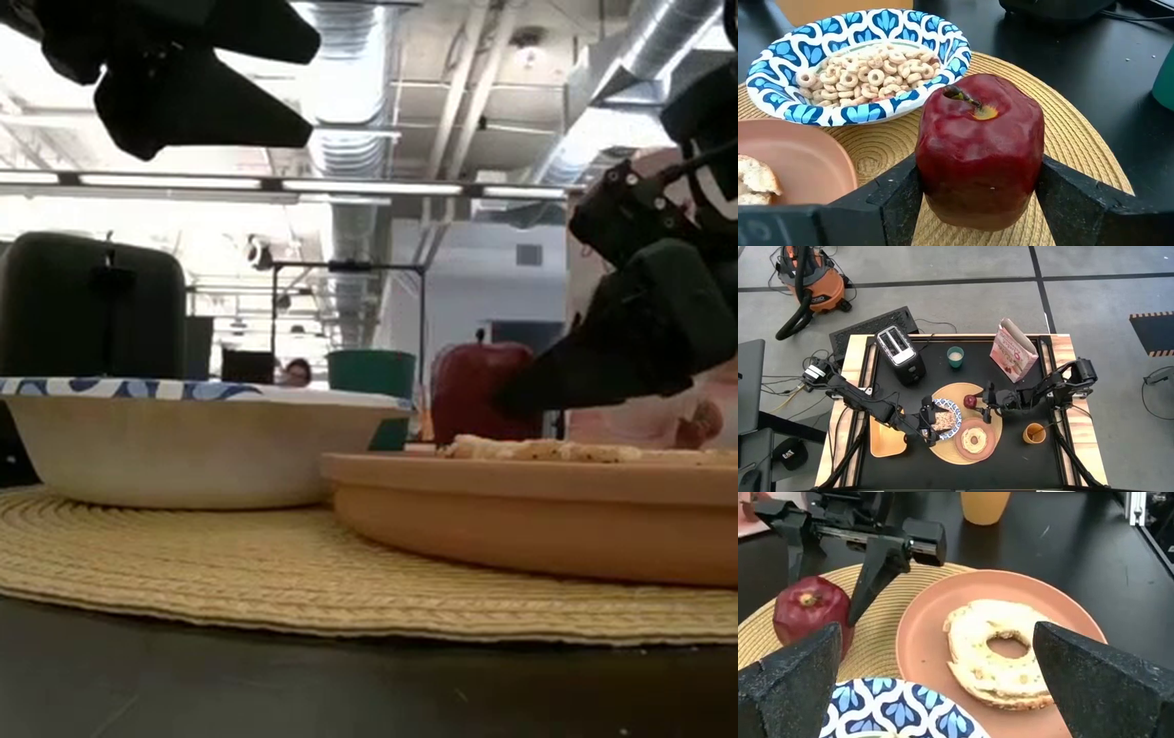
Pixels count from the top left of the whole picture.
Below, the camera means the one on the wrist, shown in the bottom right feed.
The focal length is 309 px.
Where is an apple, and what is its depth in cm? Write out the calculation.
Position in the image: (813, 610)
Endpoints: (775, 603), (848, 622)
Span in pixels = sqrt((848 - 775)**2 + (622 - 603)**2) = 75 px
Real span ~ 5.9 cm
Depth = focal length * real span / span in pixels = 309 * 5.9 / 75 = 24.3 cm
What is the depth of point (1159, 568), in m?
0.375
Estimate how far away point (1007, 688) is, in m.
0.239
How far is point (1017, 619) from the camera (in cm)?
29.1
